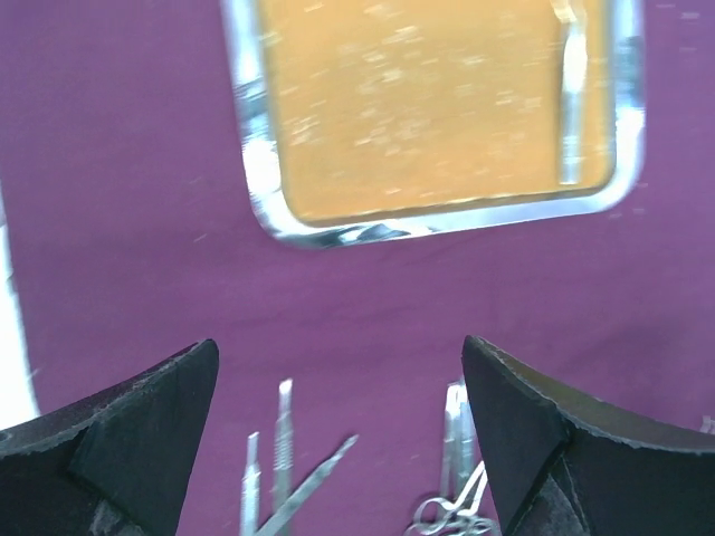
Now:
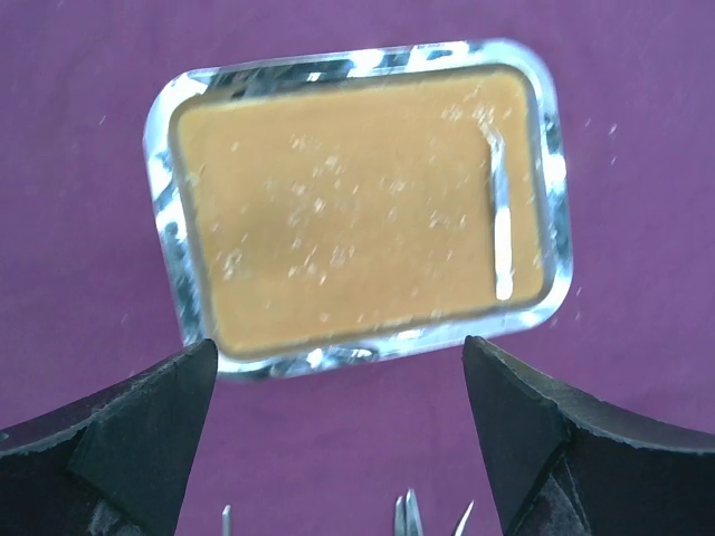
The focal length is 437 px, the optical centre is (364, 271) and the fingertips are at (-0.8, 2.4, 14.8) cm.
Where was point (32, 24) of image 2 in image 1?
out of view
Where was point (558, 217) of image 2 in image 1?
[628, 102]
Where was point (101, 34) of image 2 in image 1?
out of view
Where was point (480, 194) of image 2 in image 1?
[551, 75]
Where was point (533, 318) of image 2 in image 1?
[596, 206]
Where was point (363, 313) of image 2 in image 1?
[431, 190]
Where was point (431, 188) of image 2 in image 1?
[503, 65]
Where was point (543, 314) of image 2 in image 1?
[606, 202]
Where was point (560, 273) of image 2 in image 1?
[625, 162]
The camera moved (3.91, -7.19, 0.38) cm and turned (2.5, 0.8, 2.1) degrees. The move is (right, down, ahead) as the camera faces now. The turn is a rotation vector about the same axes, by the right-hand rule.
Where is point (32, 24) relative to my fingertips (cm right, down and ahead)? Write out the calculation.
Same point in image 1: out of view, so can't triangulate
Depth ≈ 24.7 cm
Right of the camera ≈ -19.0 cm
Down from the camera ≈ -14.2 cm
From the fingertips = (right, down, depth) − fingertips = (-19.0, -14.2, 24.7) − (-0.8, 2.4, 14.8) = (-18.2, -16.6, 9.9) cm
Between the fingers? no
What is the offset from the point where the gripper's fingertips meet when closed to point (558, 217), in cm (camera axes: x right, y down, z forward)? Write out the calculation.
Same point in image 1: (628, 102)
Lens distortion: small
Without the rotation = (628, 102) rotated by (-2.5, -0.8, -2.1) degrees = (610, 116)
Parallax in y = 116 − 217 = -101 px
Pixels from centre = 116 − 271 = -155 px
Depth = (focal length × move down − pixels from centre × move ahead) / parallax = (437 × (-7.19) − (-155) × 0.38) / (-101) = (-3142.03 − (-58.9)) / (-101) = -3083.13 / (-101) = 30.5 cm
Right of the camera = (x − centre x) × depth / focal length = (558 − 364) × 30.5 / 437 = 13.5 cm
Down from the camera = (y − centre y) × depth / focal length = (217 − 271) × 30.5 / 437 = -3.8 cm
From the fingertips = (right, down, depth) − fingertips = (13.5, -3.8, 30.5) − (-0.8, 2.4, 14.8) = (14.3, -6.2, 15.7) cm
Between the fingers? no
